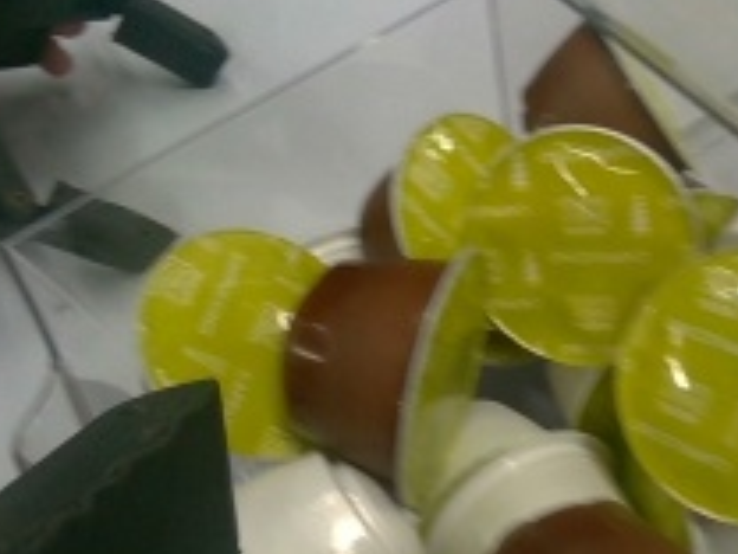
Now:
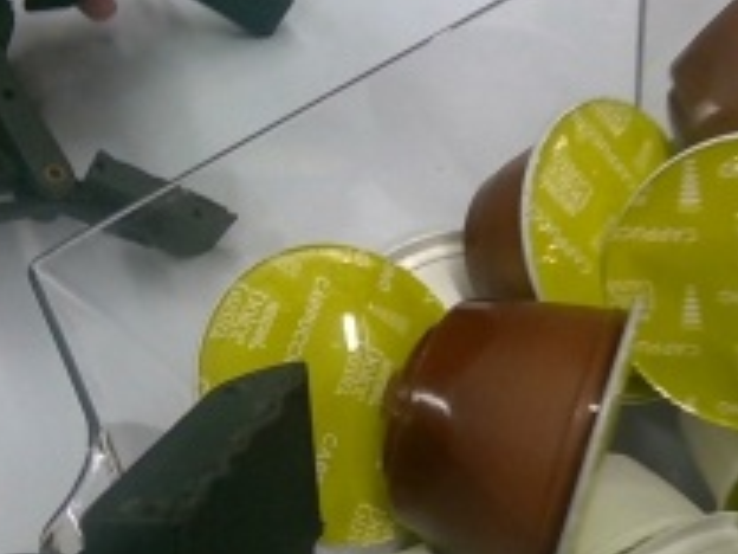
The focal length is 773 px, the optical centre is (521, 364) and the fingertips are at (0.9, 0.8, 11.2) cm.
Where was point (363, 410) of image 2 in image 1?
[270, 354]
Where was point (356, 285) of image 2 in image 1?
[267, 261]
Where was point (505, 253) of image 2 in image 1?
[385, 233]
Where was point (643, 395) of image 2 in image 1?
[513, 352]
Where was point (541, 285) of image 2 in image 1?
[410, 254]
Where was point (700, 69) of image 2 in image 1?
[541, 92]
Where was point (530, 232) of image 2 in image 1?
[401, 213]
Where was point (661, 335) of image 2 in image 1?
[511, 293]
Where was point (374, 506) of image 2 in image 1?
[278, 428]
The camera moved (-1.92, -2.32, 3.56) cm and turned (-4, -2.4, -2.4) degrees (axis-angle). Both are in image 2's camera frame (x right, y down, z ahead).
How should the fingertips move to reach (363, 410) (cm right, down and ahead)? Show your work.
Match in image 1: (270, 354)
Lens distortion: small
With the camera's turn undone = (270, 354) rotated by (4, 2.4, 2.4) degrees = (306, 291)
Shift in y = 291 - 410 = -119 px
Pixels from centre = 291 - 364 = -73 px
Depth = (focal length × move down - pixels from centre × move ahead) / shift = (773 × (-2.32) - (-73) × 3.56) / (-119) = (-1793.36 - (-259.88)) / (-119) = -1533.48 / (-119) = 12.9 cm
Right of the camera = (x - centre x) × depth / focal length = (363 - 521) × 12.9 / 773 = -2.6 cm
Down from the camera = (y - centre y) × depth / focal length = (410 - 364) × 12.9 / 773 = 0.8 cm
Offset = (right, down, depth) - fingertips = (-2.6, 0.8, 12.9) - (0.9, 0.8, 11.2) = (-3.5, 0.0, 1.7) cm
Is that point where the fingertips would close? no
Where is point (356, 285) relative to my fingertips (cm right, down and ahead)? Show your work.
Match in image 1: (267, 261)
Lens distortion: small
With the camera's turn undone = (267, 261) rotated by (4, 2.4, 2.4) degrees = (305, 197)
Shift in y = 197 - 285 = -88 px
Pixels from centre = 197 - 364 = -167 px
Depth = (focal length × move down - pixels from centre × move ahead) / shift = (773 × (-2.32) - (-167) × 3.56) / (-88) = (-1793.36 - (-594.52)) / (-88) = -1198.84 / (-88) = 13.6 cm
Right of the camera = (x - centre x) × depth / focal length = (356 - 521) × 13.6 / 773 = -2.9 cm
Down from the camera = (y - centre y) × depth / focal length = (285 - 364) × 13.6 / 773 = -1.4 cm
Offset = (right, down, depth) - fingertips = (-2.9, -1.4, 13.6) - (0.9, 0.8, 11.2) = (-3.8, -2.2, 2.4) cm
Is that point where the fingertips would close? no
